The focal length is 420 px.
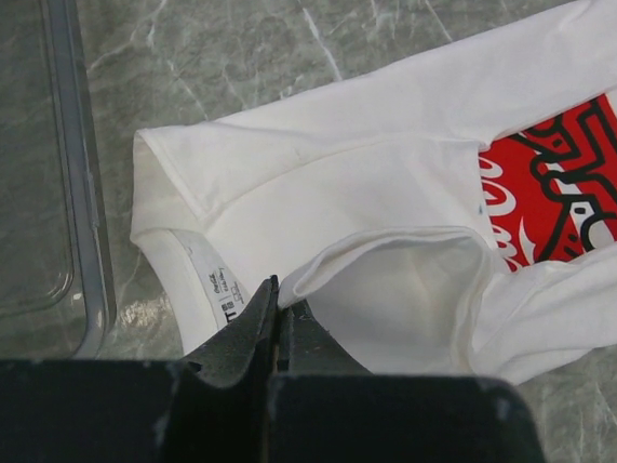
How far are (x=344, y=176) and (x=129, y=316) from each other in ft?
0.68

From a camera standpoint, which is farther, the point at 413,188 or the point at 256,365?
the point at 413,188

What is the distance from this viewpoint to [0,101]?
14.02 inches

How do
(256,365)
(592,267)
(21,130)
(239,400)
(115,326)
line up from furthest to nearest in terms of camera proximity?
(21,130) → (115,326) → (592,267) → (256,365) → (239,400)

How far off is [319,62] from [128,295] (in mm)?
258

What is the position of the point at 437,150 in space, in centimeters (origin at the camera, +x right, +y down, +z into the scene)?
(10.8, -6.7, 35.7)

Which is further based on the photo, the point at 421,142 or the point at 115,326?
the point at 421,142

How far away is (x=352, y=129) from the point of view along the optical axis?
1.203ft

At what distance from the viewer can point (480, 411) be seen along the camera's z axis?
3.2 centimetres

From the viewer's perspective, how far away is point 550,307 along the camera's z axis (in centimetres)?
30.1

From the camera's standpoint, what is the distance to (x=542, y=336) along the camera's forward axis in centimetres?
30.3

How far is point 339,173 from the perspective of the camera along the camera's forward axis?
1.160ft

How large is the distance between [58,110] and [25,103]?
0.096 feet

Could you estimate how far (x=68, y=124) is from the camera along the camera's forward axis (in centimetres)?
32.3

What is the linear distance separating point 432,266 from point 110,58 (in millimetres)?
338

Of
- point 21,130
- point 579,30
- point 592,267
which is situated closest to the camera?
point 592,267

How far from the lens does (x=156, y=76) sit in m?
0.37

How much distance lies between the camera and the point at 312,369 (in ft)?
0.25

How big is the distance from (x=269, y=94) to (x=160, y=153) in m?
0.11

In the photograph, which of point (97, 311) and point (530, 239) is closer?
point (97, 311)

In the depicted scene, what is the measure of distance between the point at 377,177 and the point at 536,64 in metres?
0.18

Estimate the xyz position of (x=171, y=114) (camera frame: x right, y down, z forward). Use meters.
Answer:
(-0.118, -0.101, 0.363)

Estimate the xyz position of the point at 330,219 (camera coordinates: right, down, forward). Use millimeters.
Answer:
(17, -10, 347)
